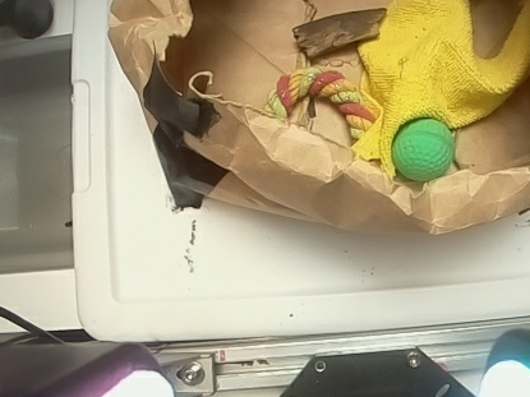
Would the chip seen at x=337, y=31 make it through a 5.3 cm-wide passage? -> Yes
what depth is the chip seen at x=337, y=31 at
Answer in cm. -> 27.5 cm
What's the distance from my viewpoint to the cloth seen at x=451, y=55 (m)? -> 0.251 m
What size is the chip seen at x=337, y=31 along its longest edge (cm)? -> 6.3 cm
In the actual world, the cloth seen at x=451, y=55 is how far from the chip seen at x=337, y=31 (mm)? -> 76 mm
